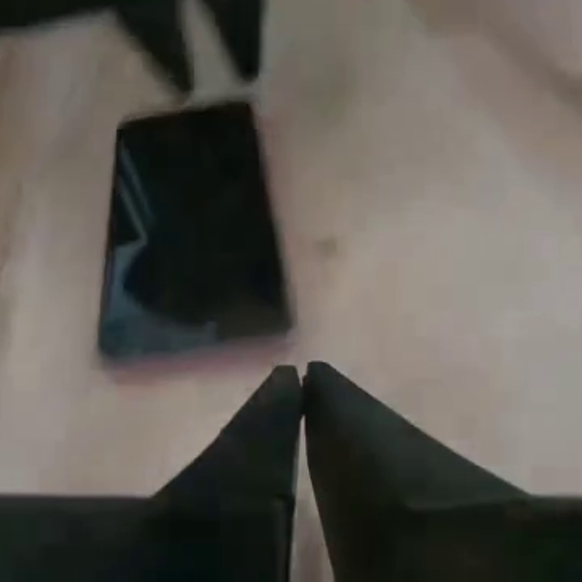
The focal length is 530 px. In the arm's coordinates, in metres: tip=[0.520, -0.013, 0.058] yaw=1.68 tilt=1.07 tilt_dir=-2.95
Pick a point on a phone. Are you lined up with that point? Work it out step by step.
Phone: pixel (194, 227)
Going straight down, the gripper lands at: (314, 488)
Offset right in the picture: about -0.041 m
Offset up in the picture: about 0.108 m
Picture right, in the arm's axes = (cos(yaw), sin(yaw)) = (cos(1.68), sin(1.68)) = (-0.109, 0.994)
Picture up, in the arm's axes = (-sin(yaw), cos(yaw)) = (-0.994, -0.109)
Move = offset right * picture right + offset up * picture up = -0.041 * (-0.109, 0.994) + 0.108 * (-0.994, -0.109) = (-0.103, -0.053) m
New position = tip + move = (0.520, -0.013) + (-0.103, -0.053) = (0.417, -0.066) m
Distance to move = sqrt((-0.103)^2 + (-0.053)^2) = 0.116 m
Lined up (within 0.02 m)? 0.116 >= 0.02, so no
